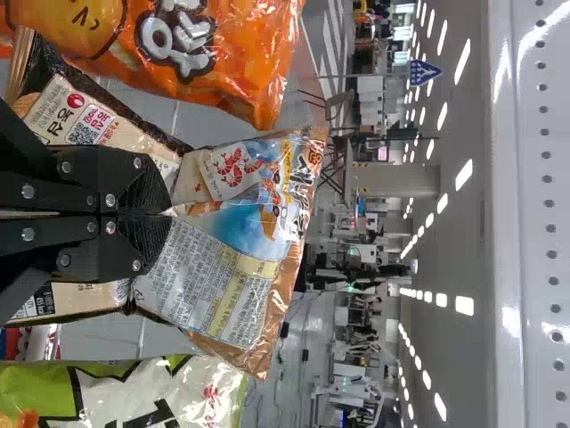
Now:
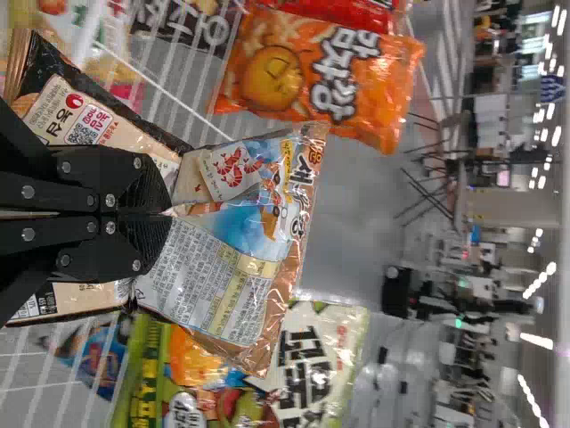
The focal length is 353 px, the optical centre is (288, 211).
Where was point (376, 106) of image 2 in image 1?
[245, 59]
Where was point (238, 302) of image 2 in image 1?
moved
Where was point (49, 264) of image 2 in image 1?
on the gripper
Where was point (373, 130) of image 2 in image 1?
[243, 94]
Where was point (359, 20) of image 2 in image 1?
out of view
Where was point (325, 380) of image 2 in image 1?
out of view
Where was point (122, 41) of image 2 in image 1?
out of view
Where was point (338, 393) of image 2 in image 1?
out of view
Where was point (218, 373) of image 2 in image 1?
out of view
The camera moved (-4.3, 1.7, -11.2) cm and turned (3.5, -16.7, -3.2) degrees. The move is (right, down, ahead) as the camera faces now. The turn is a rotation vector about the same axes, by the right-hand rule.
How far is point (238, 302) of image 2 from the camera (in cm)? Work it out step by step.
Match in image 1: it moved, so can't triangulate
Depth ≈ 18.0 cm
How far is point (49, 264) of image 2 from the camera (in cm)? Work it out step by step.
Match in image 1: it moves with the camera, so can't triangulate
Depth ≈ 10.9 cm
